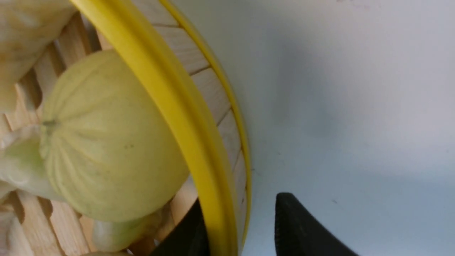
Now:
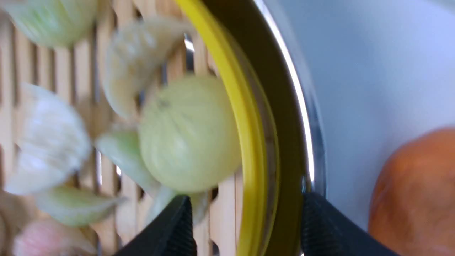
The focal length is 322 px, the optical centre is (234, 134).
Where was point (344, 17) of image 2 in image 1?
out of view
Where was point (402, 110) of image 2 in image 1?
out of view
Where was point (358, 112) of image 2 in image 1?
out of view
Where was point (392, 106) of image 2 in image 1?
out of view
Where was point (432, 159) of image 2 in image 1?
out of view
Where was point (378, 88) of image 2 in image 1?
out of view
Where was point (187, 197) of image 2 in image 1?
on the gripper
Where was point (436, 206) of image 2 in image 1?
out of view
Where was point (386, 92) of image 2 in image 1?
out of view
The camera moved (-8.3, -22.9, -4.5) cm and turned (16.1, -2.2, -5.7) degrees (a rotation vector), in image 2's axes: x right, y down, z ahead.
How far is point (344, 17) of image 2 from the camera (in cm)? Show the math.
Match in image 1: out of view, so can't triangulate
Depth by eye ≈ 18.8 cm
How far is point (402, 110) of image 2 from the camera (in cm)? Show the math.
Match in image 1: out of view, so can't triangulate
Depth by eye ≈ 18.6 cm
